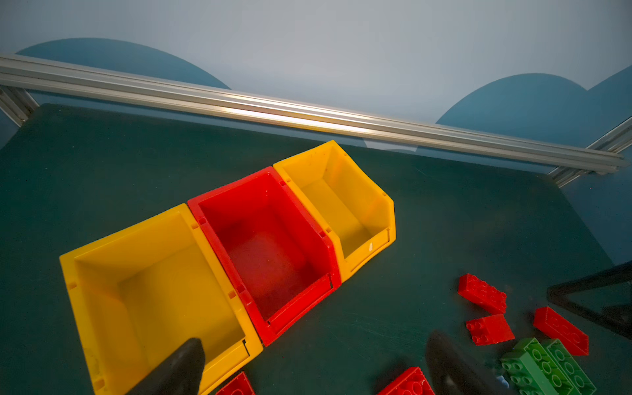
gripper translation to the green brick @ column 565, row 361:
36 cm right / 23 cm down / 12 cm forward
the yellow container @ column 152, row 294 left-right relation to gripper:
left
